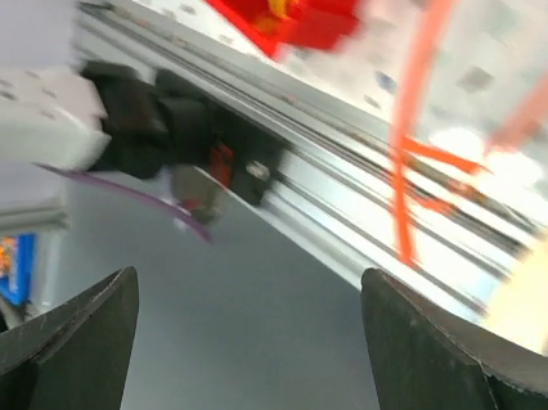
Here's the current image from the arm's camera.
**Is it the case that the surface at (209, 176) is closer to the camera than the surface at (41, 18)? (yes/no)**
Yes.

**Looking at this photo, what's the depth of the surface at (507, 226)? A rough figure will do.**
0.33 m.

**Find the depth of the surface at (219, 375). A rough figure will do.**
0.54 m.

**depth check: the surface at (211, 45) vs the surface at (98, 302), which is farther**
The surface at (211, 45).

